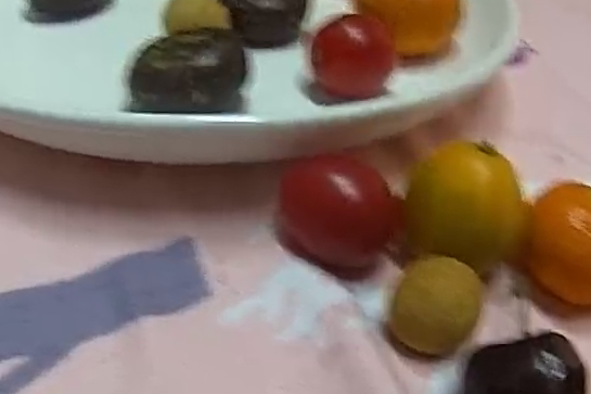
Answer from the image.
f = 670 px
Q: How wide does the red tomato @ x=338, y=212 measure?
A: 3.2 cm
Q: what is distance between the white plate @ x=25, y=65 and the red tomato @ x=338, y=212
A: 15.0 cm
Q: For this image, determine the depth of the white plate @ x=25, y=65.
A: 24.6 cm
